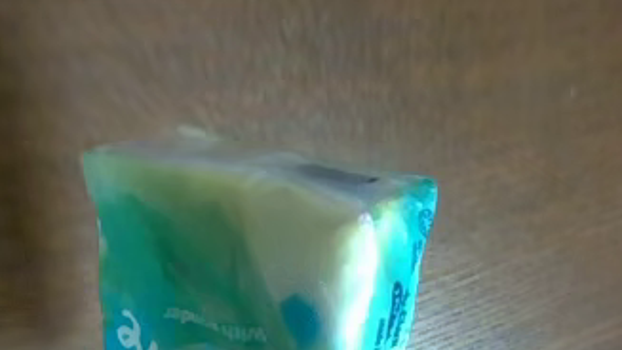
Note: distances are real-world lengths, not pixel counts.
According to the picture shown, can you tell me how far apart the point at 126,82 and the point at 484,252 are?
13.3 cm

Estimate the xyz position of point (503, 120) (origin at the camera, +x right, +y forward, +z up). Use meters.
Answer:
(0.065, 0.211, 0.018)

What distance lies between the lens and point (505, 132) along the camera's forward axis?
212mm

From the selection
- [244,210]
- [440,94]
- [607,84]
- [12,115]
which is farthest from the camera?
[607,84]

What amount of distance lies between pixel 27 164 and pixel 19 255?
2.1 cm

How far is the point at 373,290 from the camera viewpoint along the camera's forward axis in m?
0.08

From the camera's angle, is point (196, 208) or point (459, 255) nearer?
point (196, 208)

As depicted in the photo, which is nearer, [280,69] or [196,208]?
[196,208]

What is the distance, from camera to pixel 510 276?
0.733 feet

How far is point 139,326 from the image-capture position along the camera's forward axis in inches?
3.88

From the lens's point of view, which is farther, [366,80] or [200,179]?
[366,80]

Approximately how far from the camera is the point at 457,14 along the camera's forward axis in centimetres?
19.5

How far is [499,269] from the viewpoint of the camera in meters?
0.22

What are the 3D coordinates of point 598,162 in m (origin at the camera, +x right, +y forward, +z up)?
(0.112, 0.240, 0.005)

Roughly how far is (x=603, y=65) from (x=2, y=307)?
0.707 ft

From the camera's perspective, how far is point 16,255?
5.47 inches

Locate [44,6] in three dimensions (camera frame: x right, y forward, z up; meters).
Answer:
(-0.057, 0.137, 0.036)

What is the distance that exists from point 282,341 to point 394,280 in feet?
0.06

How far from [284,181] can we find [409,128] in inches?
4.56

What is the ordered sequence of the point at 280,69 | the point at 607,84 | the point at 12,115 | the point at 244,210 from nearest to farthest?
the point at 244,210
the point at 12,115
the point at 280,69
the point at 607,84

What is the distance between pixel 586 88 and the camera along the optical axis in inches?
9.08

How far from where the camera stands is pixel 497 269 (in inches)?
8.64
